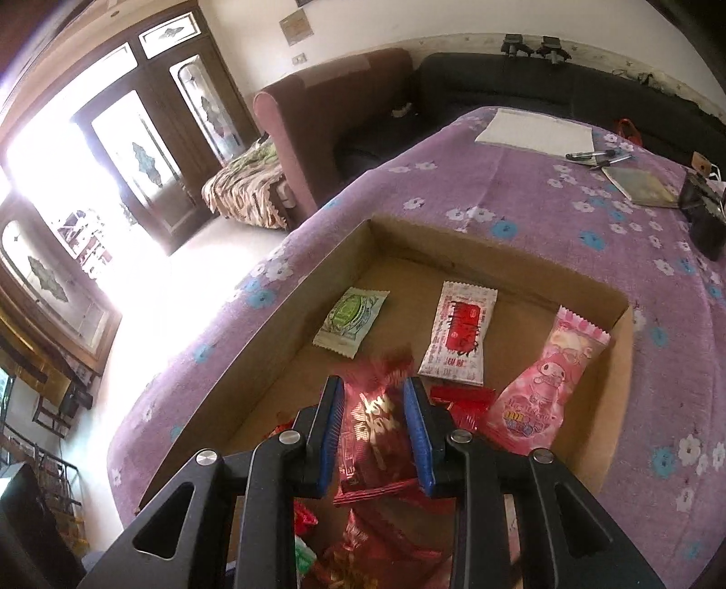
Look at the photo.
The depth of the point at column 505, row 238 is 209 mm.
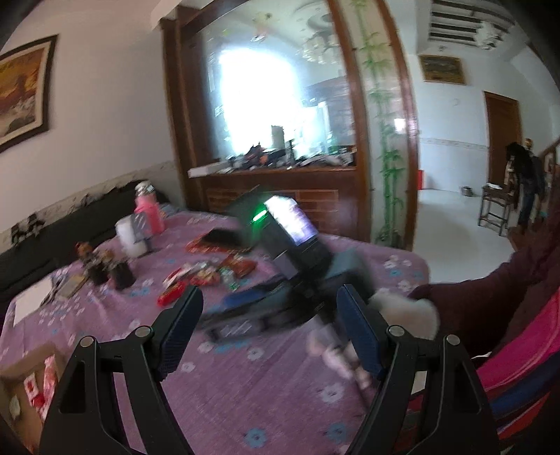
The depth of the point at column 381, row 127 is 851 mm.
